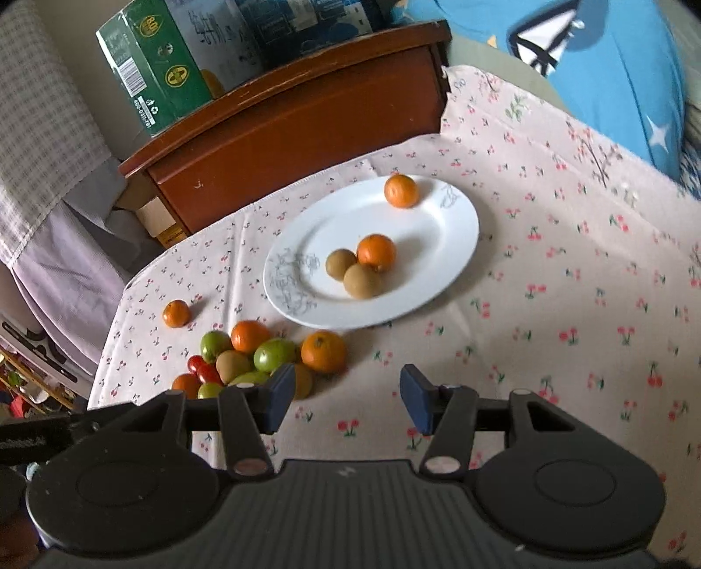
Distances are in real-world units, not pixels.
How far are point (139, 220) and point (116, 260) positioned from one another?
9.8 centimetres

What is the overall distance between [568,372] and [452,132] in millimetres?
354

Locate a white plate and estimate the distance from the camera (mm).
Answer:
(438,228), 285 mm

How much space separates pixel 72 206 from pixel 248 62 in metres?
0.442

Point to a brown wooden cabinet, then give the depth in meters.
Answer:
(298, 127), 0.396 meters

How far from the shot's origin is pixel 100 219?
500mm

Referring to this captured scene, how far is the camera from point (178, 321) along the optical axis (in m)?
0.325

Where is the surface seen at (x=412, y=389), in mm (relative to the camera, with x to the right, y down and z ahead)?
(23, 33, 107)

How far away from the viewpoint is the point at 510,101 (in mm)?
255

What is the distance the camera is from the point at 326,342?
0.716ft

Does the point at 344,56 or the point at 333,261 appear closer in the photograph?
the point at 333,261

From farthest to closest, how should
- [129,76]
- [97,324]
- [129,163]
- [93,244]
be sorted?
1. [97,324]
2. [93,244]
3. [129,163]
4. [129,76]

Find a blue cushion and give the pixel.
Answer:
(614, 75)

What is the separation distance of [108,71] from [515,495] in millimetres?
1001

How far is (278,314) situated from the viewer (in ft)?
0.953

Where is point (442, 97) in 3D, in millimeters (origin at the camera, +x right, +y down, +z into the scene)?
(137, -278, 387)

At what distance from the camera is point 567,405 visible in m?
0.148

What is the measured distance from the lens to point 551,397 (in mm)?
156

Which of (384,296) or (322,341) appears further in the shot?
(384,296)

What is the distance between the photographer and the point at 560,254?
0.218 metres
